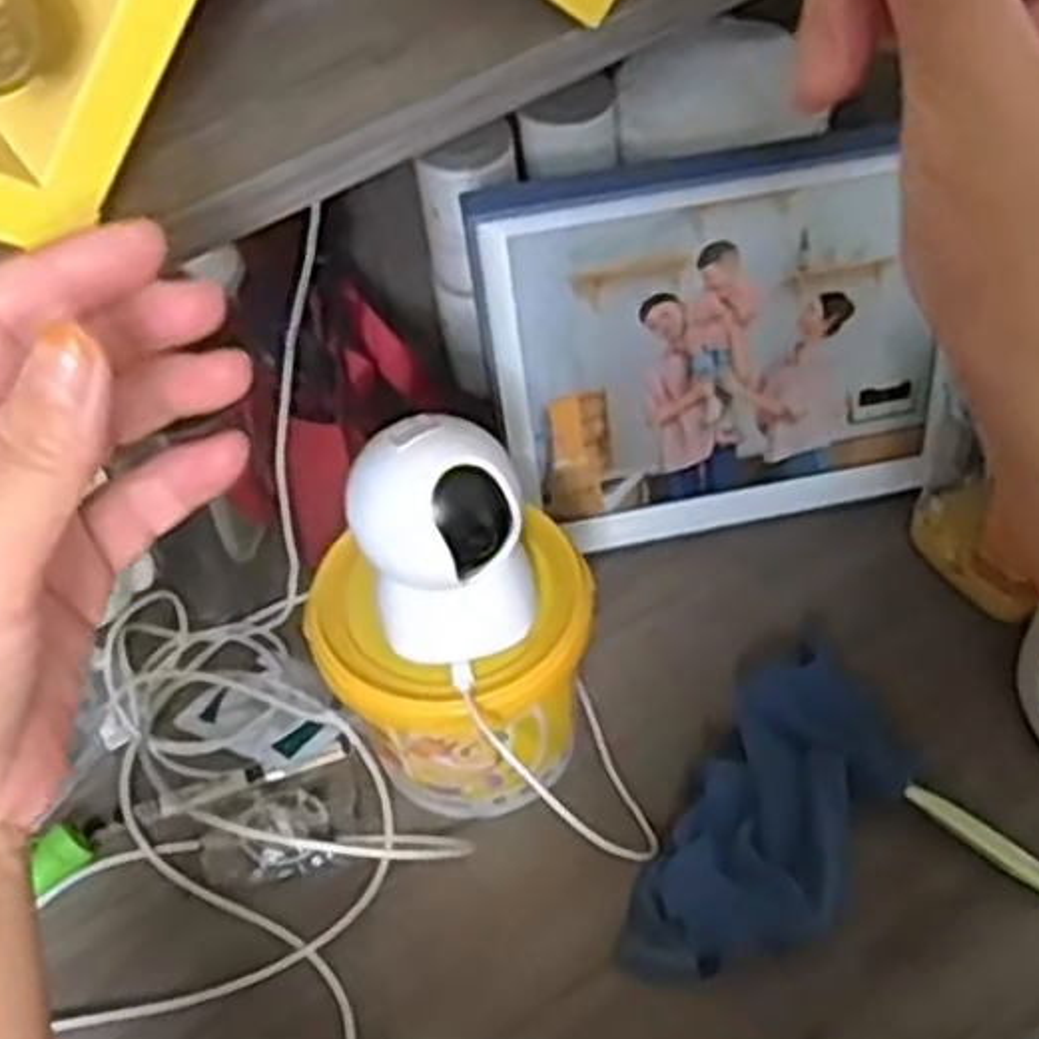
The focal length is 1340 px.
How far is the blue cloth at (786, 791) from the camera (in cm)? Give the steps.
Edges: (824, 644), (650, 981)
True span ≈ 19.5 cm
Span in the image = √((824 − 650)² + (981 − 644)²) = 379 px
Distance = focal length × true span / span in the image = 1340 × 19.5 / 379 = 68.9 cm
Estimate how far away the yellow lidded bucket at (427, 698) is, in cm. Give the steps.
Edges: (528, 507), (528, 802)
True span ≈ 15.1 cm
Span in the image = 802 − 507 = 295 px
Distance = focal length × true span / span in the image = 1340 × 15.1 / 295 = 68.6 cm
